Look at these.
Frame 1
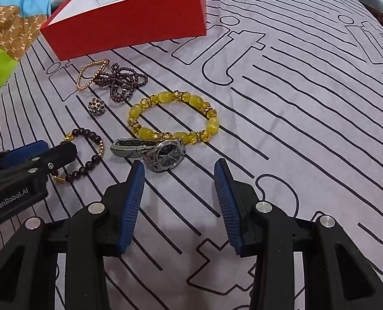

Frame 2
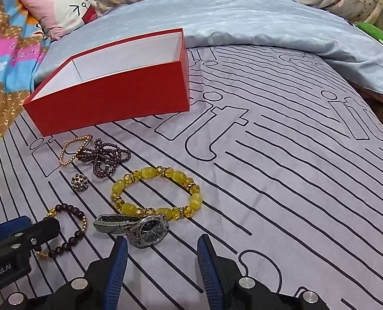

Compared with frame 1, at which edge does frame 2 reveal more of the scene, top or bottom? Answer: top
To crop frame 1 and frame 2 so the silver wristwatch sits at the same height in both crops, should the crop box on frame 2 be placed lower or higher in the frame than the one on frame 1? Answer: lower
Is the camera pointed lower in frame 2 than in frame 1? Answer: no
